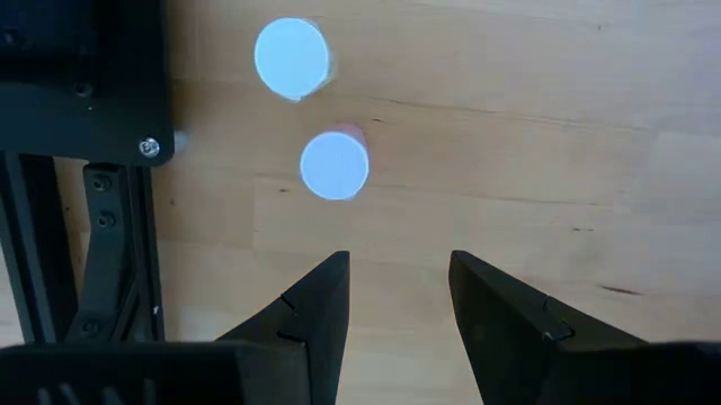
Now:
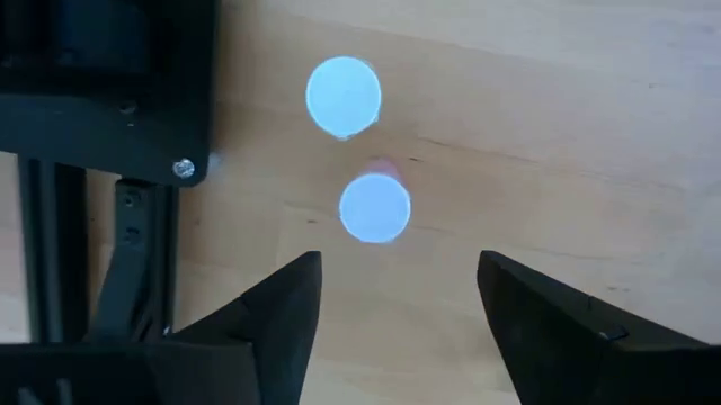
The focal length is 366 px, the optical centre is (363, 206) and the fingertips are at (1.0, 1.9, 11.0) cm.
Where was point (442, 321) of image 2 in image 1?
[412, 276]
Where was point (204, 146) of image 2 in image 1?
[167, 124]
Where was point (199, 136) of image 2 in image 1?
[160, 114]
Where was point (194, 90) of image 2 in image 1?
[148, 68]
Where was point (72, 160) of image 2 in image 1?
[38, 149]
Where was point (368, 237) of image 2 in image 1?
[332, 195]
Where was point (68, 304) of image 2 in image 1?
[54, 293]
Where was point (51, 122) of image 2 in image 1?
[8, 111]
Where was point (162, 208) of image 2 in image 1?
[135, 190]
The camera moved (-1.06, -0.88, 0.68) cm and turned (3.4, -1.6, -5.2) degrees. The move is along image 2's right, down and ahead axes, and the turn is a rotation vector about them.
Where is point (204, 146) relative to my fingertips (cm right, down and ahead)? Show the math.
Match in image 1: (167, 124)
Lens distortion: small
With the camera's turn undone = (167, 124) rotated by (-3.4, 1.6, 5.2) degrees = (189, 131)
Disparity in x = 189 − 204 = -15 px
Pixels from centre = 189 − 363 = -174 px
Depth = (focal length × move right − pixels from centre × move ahead) ÷ disparity = (366 × (-1.06) − (-174) × 0.68) ÷ (-15) = (-387.96 − (-118.32)) ÷ (-15) = -269.64 ÷ (-15) = 18.0 cm
Right of the camera = (x − centre x) × depth ÷ focal length = (204 − 363) × 18.0 ÷ 366 = -7.8 cm
Down from the camera = (y − centre y) × depth ÷ focal length = (146 − 206) × 18.0 ÷ 366 = -3.0 cm
Offset = (right, down, depth) − fingertips = (-7.8, -3.0, 18.0) − (1.0, 1.9, 11.0) = (-8.8, -4.9, 7.0) cm
Between the fingers? no
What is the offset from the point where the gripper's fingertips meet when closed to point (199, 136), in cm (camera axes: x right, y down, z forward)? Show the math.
Match in image 1: (160, 114)
Lens distortion: small
With the camera's turn undone = (160, 114) rotated by (-3.4, 1.6, 5.2) degrees = (184, 121)
Disparity in x = 184 − 199 = -15 px
Pixels from centre = 184 − 363 = -179 px
Depth = (focal length × move right − pixels from centre × move ahead) ÷ disparity = (366 × (-1.06) − (-179) × 0.68) ÷ (-15) = (-387.96 − (-121.72)) ÷ (-15) = -266.24 ÷ (-15) = 17.7 cm
Right of the camera = (x − centre x) × depth ÷ focal length = (199 − 363) × 17.7 ÷ 366 = -7.9 cm
Down from the camera = (y − centre y) × depth ÷ focal length = (136 − 206) × 17.7 ÷ 366 = -3.4 cm
Offset = (right, down, depth) − fingertips = (-7.9, -3.4, 17.7) − (1.0, 1.9, 11.0) = (-8.9, -5.3, 6.7) cm
Between the fingers? no
